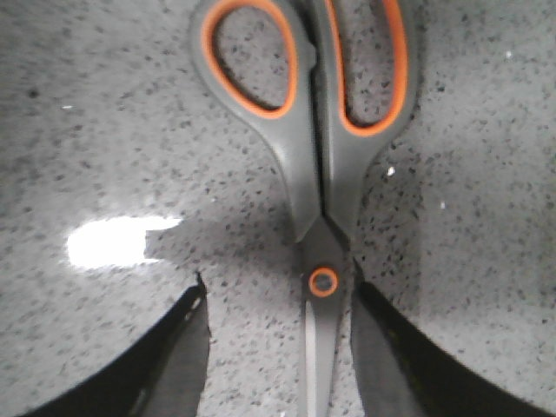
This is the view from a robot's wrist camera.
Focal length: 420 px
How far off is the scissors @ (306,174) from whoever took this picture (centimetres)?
15.1
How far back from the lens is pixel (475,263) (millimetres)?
168
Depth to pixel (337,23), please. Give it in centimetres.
15.2
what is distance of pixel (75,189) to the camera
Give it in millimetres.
156
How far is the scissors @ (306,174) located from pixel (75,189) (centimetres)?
8.4
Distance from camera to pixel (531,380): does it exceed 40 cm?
No.
